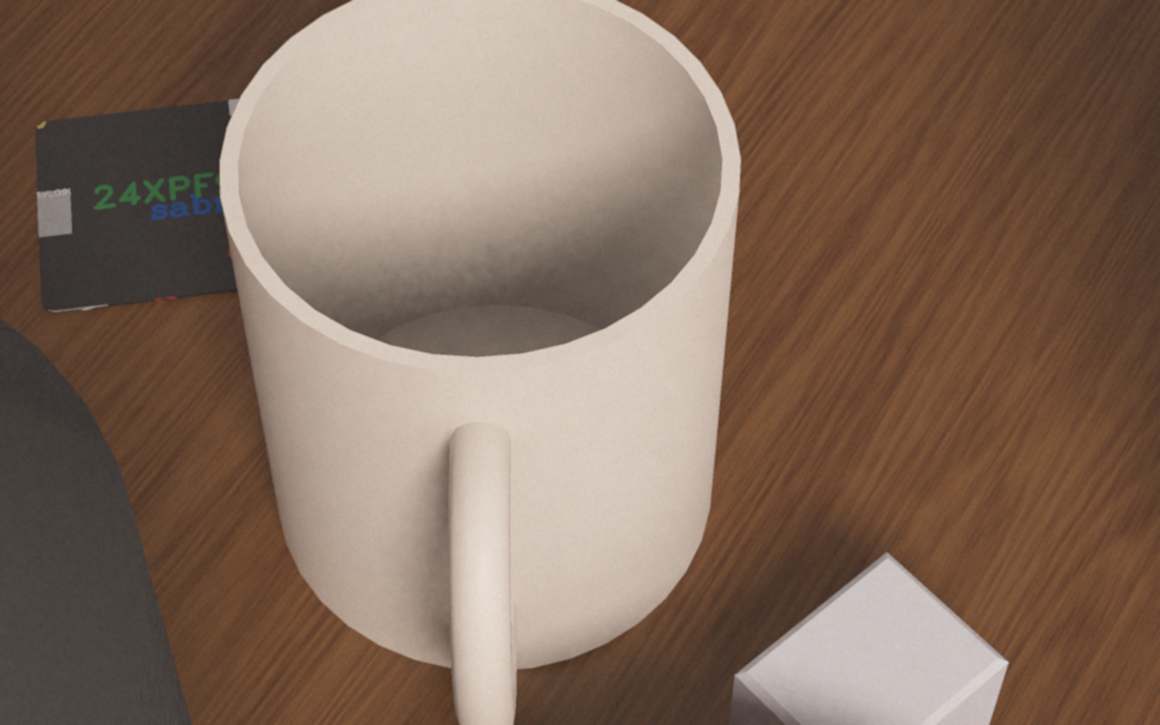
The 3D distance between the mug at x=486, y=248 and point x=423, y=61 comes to 6 cm.
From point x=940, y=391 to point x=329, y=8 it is 17 cm.
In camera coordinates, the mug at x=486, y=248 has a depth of 49 cm.
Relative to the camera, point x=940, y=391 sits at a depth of 50 cm.
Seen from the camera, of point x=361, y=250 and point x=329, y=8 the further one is point x=329, y=8.
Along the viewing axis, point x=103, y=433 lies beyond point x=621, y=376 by 10 cm.
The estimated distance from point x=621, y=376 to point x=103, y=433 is 14 cm.
